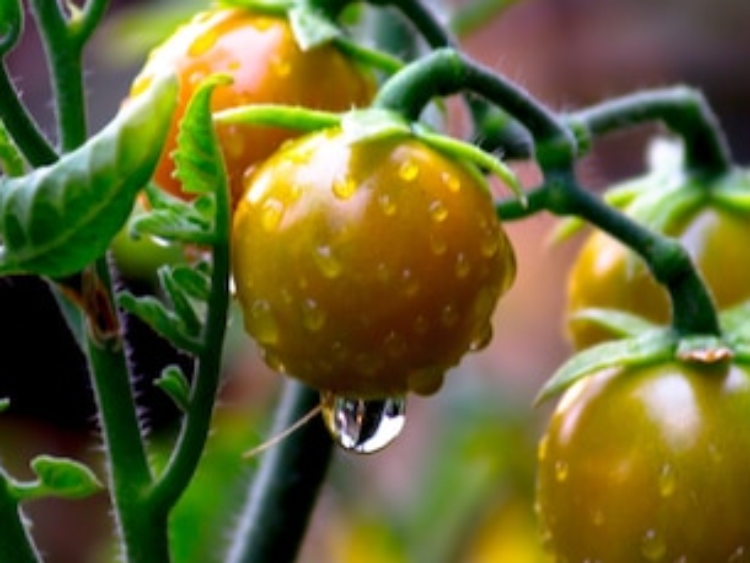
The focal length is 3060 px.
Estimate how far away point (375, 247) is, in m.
0.236
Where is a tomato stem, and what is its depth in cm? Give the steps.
Pixel: (670, 116)
Endpoints: (569, 114), (726, 143)
Size in pixels = √((726 - 569)² + (143 - 114)²) = 160 px
Actual size ≈ 1.5 cm
Distance from the camera = focal length · actual size / size in pixels = 3060 · 1.5 / 160 = 28.7 cm
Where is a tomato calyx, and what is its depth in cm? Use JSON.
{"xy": [697, 345], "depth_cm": 25.8}
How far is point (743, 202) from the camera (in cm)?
28.5
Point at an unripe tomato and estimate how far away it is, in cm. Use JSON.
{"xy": [687, 507], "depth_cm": 25.1}
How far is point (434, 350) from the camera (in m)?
0.240
